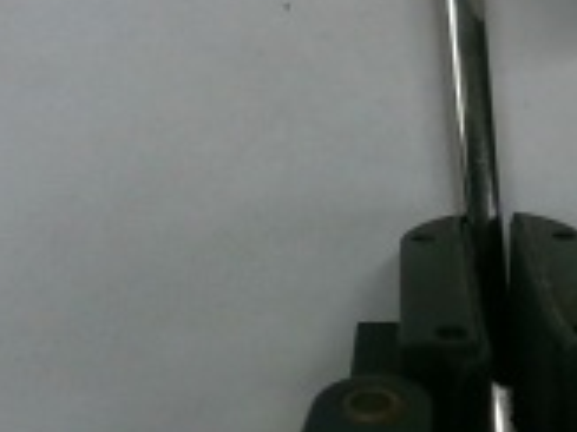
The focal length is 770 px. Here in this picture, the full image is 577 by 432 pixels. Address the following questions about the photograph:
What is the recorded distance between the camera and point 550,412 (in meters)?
0.07

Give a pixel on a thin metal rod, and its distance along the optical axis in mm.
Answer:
(465,33), 106 mm

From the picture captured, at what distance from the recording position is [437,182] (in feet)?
0.35

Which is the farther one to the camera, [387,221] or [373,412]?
[387,221]

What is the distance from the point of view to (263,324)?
0.11 meters

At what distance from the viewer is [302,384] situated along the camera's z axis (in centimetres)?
11.0

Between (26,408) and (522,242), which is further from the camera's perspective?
(26,408)

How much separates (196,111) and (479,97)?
0.128 ft

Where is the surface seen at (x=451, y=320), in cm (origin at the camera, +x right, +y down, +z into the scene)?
(1.6, 1.0, 7.4)

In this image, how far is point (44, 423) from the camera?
0.369ft

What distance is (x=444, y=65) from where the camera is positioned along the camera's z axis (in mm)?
106

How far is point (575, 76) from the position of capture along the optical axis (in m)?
0.10

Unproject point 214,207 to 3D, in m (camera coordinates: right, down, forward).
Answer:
(-0.010, -0.001, 0.109)

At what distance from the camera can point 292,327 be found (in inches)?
4.31

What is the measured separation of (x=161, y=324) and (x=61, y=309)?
0.01 meters

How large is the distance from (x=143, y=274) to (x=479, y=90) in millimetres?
53

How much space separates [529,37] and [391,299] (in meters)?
0.04
